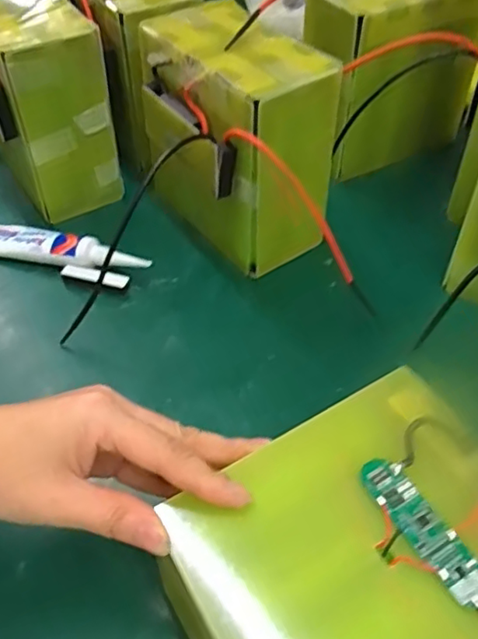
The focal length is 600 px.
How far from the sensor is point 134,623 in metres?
0.292

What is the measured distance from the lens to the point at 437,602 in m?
0.226

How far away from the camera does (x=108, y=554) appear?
31.6cm

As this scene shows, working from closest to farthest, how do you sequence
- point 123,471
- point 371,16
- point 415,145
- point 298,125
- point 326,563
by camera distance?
point 326,563
point 123,471
point 298,125
point 371,16
point 415,145

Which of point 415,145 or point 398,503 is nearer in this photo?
point 398,503

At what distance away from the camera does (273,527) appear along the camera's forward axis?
25.2 centimetres

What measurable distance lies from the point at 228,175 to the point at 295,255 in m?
0.102

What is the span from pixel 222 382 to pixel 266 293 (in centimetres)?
9.7

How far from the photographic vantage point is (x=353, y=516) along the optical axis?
24.9cm

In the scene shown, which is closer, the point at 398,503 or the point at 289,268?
the point at 398,503

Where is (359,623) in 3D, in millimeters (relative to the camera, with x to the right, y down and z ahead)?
(46, 117, 231)

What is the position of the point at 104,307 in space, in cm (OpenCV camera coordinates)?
(-9.9, -0.9, 43.8)

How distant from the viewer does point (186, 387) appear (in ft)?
1.258

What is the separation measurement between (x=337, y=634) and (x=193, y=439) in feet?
0.327

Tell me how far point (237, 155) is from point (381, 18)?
169mm

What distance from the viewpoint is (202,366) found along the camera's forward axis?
39.6 cm

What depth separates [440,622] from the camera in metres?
0.223

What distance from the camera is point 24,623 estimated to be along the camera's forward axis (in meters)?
0.293

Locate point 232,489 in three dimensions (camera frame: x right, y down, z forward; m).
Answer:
(-0.003, 0.071, 0.250)

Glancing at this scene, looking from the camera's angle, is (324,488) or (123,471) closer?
(324,488)

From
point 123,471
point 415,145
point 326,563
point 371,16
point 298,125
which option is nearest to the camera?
point 326,563

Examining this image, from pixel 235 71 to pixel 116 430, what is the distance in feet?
0.794

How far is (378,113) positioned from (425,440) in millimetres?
337
